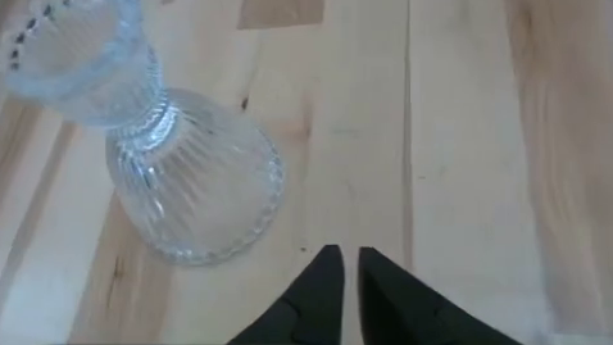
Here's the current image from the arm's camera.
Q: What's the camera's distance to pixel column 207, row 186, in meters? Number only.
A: 0.177
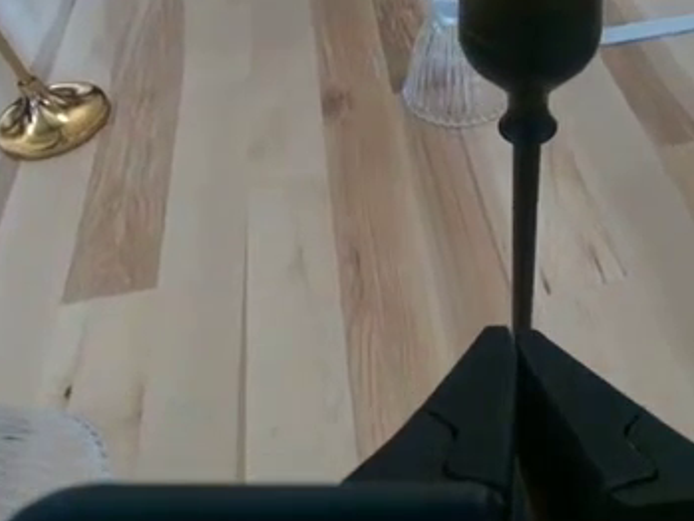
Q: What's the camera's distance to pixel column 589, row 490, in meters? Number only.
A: 0.059
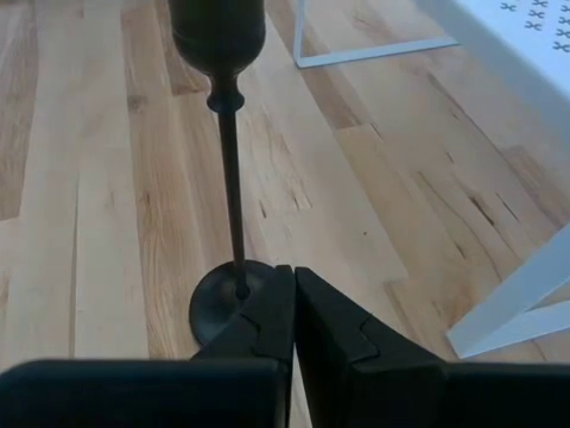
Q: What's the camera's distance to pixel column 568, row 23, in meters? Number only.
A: 0.164
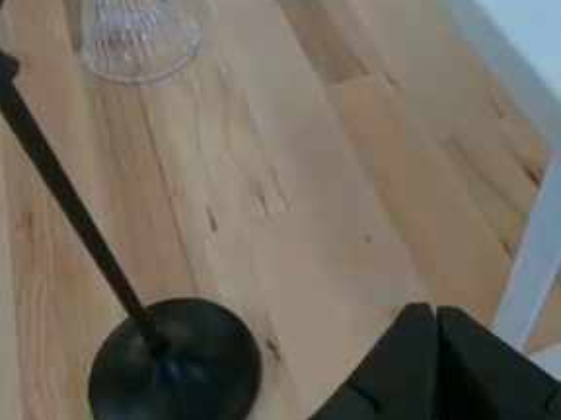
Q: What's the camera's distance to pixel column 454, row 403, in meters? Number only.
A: 0.078
